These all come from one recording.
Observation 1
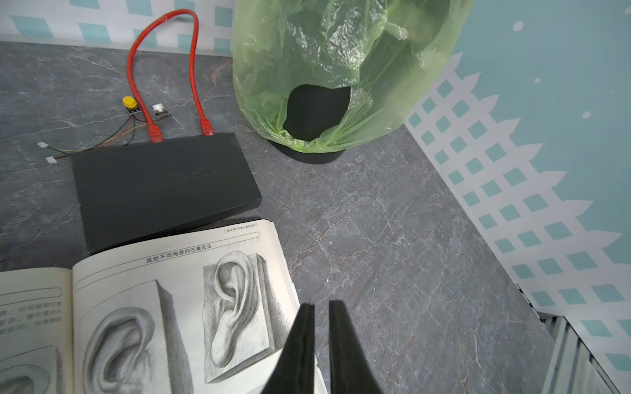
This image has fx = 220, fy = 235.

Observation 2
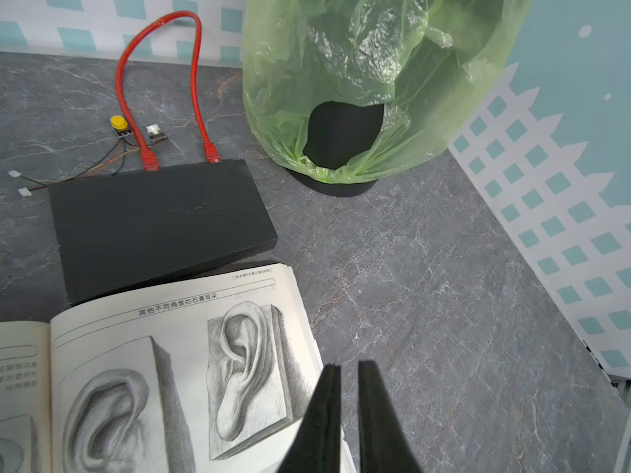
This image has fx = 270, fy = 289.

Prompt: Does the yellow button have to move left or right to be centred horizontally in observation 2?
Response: right

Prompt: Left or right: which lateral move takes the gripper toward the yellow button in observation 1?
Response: left

